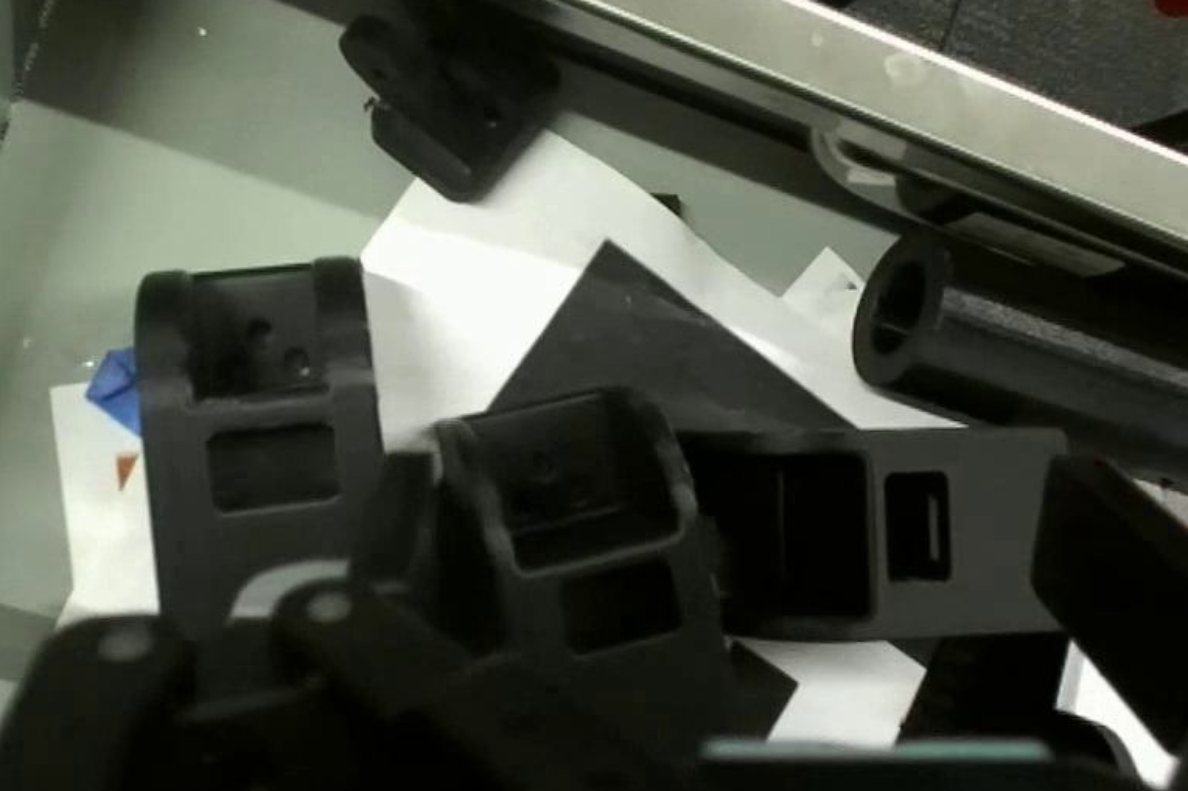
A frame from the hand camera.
Does the black bracket @ 262,432 measure less than 4 inches from side to side? Return a boolean.
Answer:
true
The black tube @ 994,339 is how far from the black bracket @ 262,432 (inches)?
Answer:
6.5 inches
In this image, which is closer: the black bracket @ 262,432 or the black tube @ 994,339?
Answer:
the black bracket
